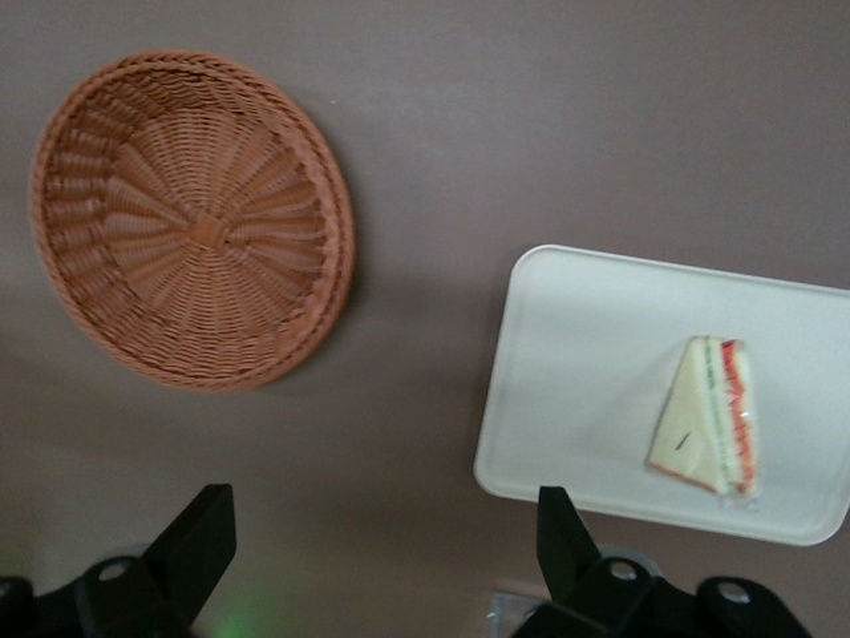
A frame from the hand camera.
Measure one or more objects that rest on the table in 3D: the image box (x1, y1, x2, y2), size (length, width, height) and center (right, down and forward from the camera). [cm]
- brown wicker basket: [31, 51, 355, 392], [28.3, 27.9, 5.9], [-20.3, -8.0, 47.5] cm

